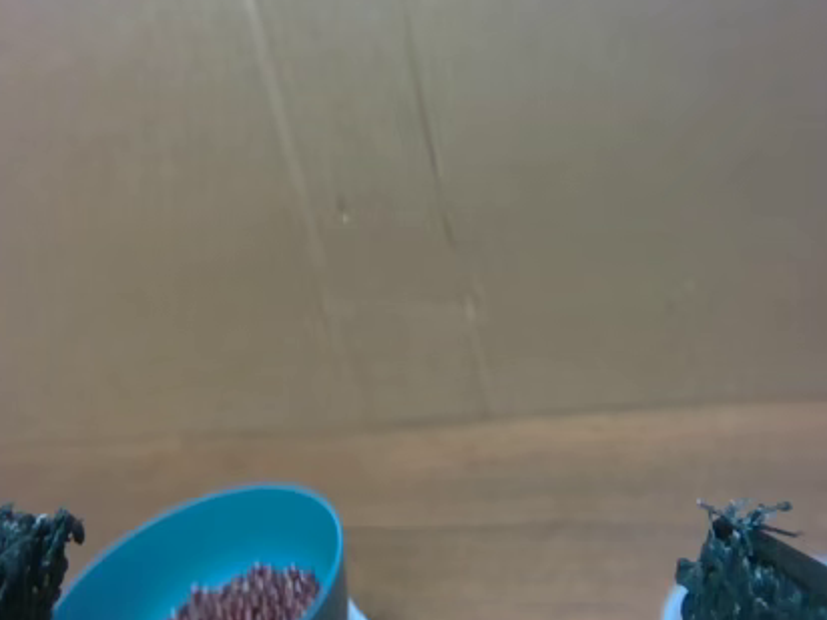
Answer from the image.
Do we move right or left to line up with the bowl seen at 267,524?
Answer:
Left
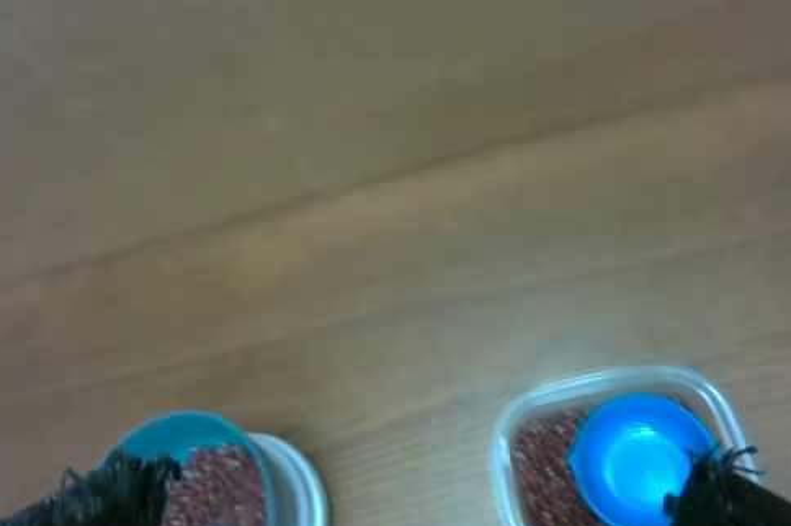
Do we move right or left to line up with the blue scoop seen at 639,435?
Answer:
Right
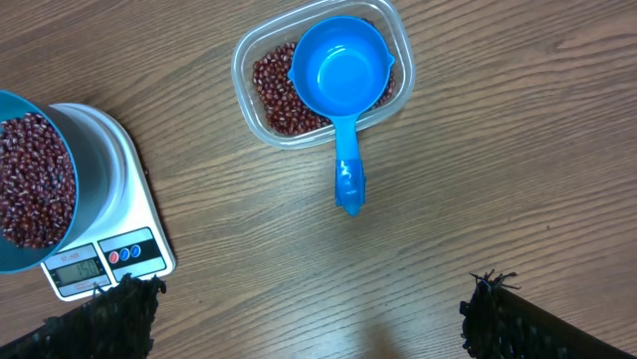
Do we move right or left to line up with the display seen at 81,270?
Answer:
Left
